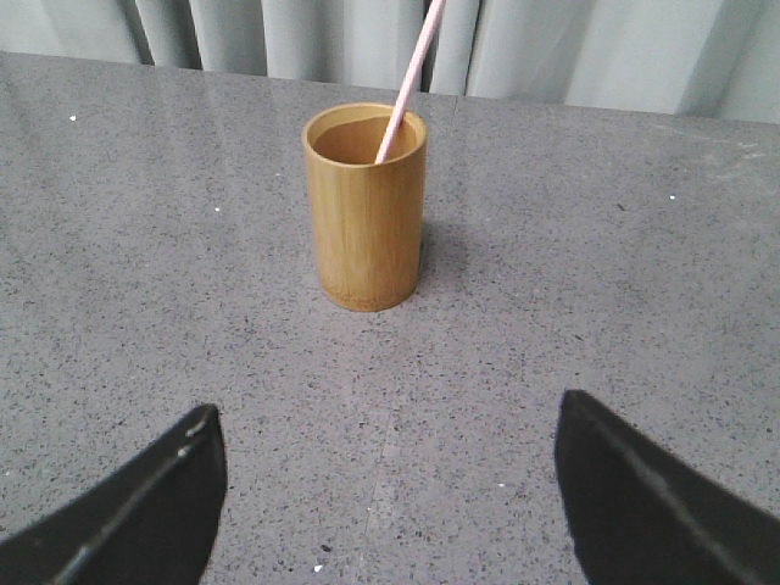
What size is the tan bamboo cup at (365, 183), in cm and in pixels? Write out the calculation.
Physical span ≈ 14.6 cm
Edge pixels: (365, 104), (365, 310)
Span in pixels = 310 - 104 = 206 px
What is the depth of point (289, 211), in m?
0.539
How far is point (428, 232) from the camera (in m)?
0.519
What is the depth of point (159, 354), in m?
0.417
